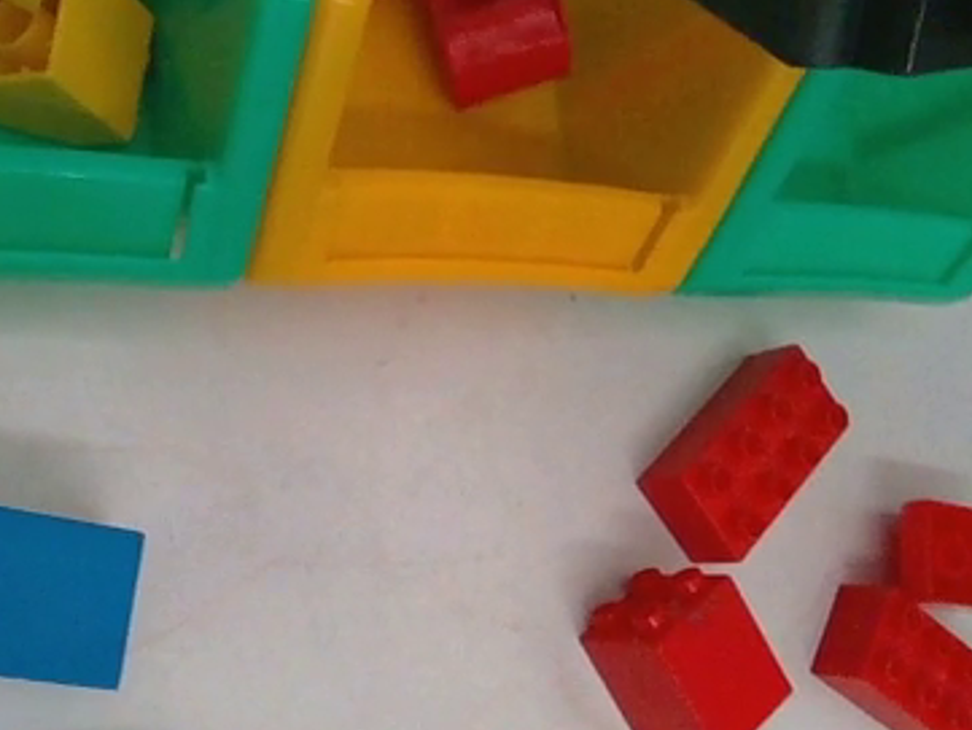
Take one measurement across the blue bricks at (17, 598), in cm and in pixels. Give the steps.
True size ≈ 3.1 cm
Edge pixels: (5, 676), (31, 514)
Size in the image = sqrt((31 - 5)^2 + (676 - 514)^2) = 164 px
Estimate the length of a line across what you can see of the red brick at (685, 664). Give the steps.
True size ≈ 4.2 cm
Edge pixels: (618, 704), (755, 624)
Size in the image = sqrt((755 - 618)^2 + (704 - 624)^2) = 159 px
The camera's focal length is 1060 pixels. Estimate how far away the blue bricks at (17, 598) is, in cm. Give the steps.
Distance = focal length * true size / size in the image = 1060 * 3.1 / 164 = 20.0 cm
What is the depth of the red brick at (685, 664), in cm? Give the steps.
Distance = focal length * true size / size in the image = 1060 * 4.2 / 159 = 28.0 cm
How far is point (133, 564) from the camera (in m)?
0.211
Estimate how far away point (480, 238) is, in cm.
24.4
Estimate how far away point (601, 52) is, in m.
0.285
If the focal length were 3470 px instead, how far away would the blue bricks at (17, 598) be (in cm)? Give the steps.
Distance = focal length * true size / size in the image = 3470 * 3.1 / 164 = 65.6 cm
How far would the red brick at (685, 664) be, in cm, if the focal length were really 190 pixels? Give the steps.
Distance = focal length * true size / size in the image = 190 * 4.2 / 159 = 5.0 cm
